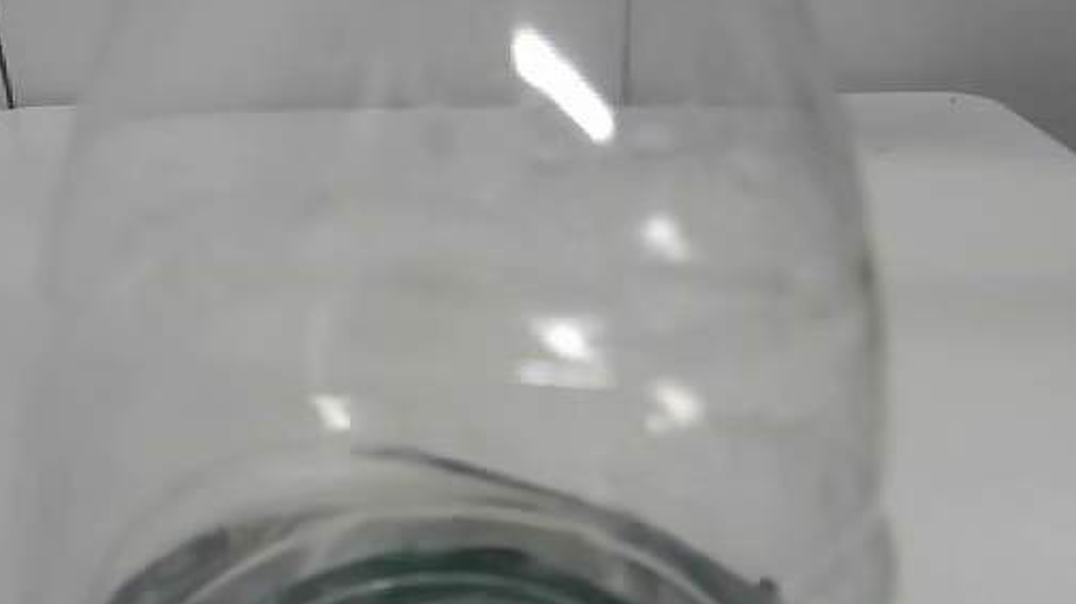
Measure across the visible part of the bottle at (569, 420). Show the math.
True size: about 24.0 cm
Edges: (33, 420), (878, 420)
Apparent size = 878 - 33 = 845 px
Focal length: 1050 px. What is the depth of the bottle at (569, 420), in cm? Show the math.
Distance from the camera = focal length * true size / apparent size = 1050 * 24.0 / 845 = 29.8 cm
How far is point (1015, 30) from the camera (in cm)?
60.9
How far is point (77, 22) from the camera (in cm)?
67.3
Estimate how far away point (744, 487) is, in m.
0.26
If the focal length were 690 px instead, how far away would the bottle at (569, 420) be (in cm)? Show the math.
Distance from the camera = focal length * true size / apparent size = 690 * 24.0 / 845 = 19.6 cm
